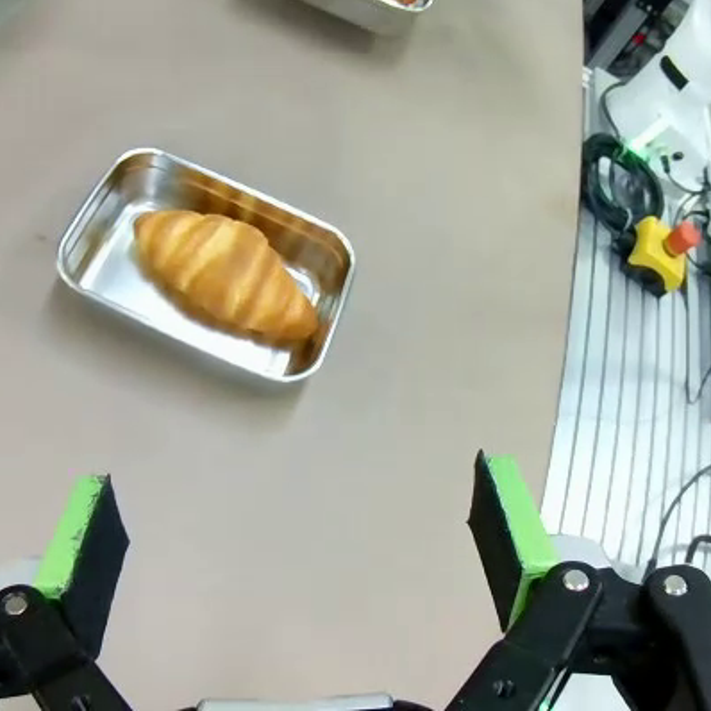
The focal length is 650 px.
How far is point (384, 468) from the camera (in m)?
0.443
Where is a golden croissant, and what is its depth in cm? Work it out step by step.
Pixel: (220, 268)
Edge pixels: (136, 243), (308, 300)
Apparent size = √((308 − 136)² + (300 − 243)²) = 181 px
Real size ≈ 13.0 cm
Distance from the camera = focal length × real size ÷ apparent size = 650 × 13.0 ÷ 181 = 46.7 cm
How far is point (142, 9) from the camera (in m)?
0.597
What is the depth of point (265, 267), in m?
0.447
